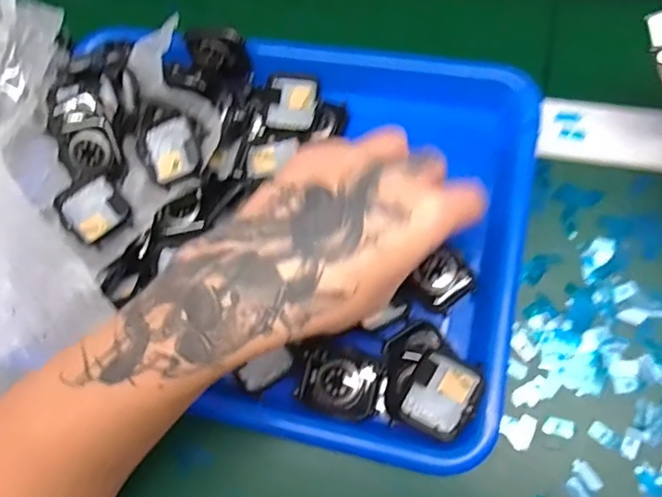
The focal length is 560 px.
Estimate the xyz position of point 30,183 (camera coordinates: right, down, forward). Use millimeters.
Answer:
(-197, -43, 367)

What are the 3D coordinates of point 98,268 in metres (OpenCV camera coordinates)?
(-0.141, 0.012, 0.339)

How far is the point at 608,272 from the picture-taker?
0.34 meters

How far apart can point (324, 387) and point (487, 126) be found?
0.20 meters

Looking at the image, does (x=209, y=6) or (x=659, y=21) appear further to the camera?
(x=209, y=6)

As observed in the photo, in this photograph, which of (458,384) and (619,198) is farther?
(619,198)

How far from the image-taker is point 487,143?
365 mm

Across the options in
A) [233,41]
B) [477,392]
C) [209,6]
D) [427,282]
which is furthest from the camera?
[209,6]

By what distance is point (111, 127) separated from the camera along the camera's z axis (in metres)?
0.36

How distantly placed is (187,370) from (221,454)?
0.13m

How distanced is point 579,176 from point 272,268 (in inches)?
9.20

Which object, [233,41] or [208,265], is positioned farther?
[233,41]

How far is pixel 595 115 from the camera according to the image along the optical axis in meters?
0.37

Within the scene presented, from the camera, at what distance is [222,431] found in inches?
13.12

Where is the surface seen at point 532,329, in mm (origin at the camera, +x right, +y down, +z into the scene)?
(119, 48, 332)

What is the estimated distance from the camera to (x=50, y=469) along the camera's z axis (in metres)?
0.24

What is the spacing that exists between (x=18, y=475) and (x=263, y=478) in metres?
0.13

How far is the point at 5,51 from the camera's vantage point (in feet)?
1.20

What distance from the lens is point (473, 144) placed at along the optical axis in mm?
370

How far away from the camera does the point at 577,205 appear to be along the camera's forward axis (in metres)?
0.35

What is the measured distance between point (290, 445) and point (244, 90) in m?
0.23

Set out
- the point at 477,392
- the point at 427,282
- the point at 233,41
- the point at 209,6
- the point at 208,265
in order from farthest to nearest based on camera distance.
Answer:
the point at 209,6 → the point at 233,41 → the point at 427,282 → the point at 477,392 → the point at 208,265

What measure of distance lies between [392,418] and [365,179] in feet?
0.47
